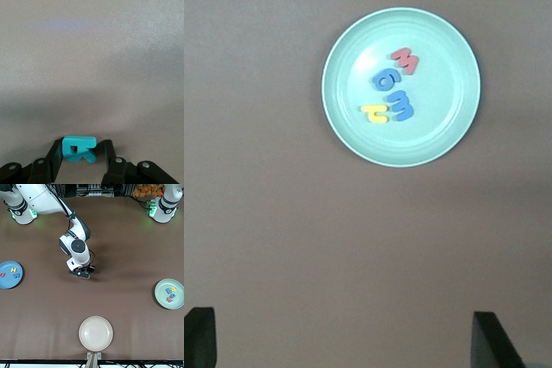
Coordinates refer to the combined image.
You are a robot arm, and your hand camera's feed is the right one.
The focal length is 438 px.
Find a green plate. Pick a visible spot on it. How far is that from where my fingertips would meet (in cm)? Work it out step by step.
Where the fingertips would meet: pixel (344, 332), depth ≈ 16.4 cm
Green plate: pixel (347, 119), depth ≈ 58.0 cm
Forward = object depth - fingertip depth = 58.0 - 16.4 = 41.6 cm
Right of the fingertips ≈ -2.2 cm
Down from the fingertips ≈ -12.6 cm
Straight-line distance = √(forward² + right² + down²) = √(41.6² + (-2.2)² + (-12.6)²) = 43.5 cm
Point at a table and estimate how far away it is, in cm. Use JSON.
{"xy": [344, 327], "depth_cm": 65.4}
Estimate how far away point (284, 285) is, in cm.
64.4
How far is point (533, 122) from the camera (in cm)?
57.6
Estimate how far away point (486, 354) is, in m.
0.129
